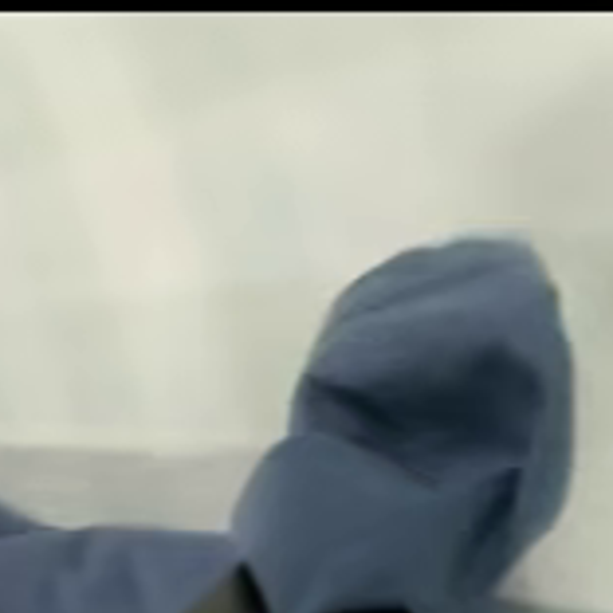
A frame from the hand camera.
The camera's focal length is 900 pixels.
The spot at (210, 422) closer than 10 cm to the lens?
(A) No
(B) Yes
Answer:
A
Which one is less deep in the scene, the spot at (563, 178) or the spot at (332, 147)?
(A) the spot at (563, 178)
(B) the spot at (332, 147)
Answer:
A
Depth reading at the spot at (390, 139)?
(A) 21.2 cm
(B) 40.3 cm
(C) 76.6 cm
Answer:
A
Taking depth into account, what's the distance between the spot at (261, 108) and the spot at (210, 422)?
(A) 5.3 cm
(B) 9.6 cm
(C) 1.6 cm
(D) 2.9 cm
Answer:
B
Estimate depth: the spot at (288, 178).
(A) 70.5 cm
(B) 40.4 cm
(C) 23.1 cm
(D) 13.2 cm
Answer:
C
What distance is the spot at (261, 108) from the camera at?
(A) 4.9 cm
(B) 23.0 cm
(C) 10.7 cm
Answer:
B
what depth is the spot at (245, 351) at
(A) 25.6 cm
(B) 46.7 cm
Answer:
A
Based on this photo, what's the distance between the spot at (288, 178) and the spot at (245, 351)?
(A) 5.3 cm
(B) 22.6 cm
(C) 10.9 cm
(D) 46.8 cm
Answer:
A
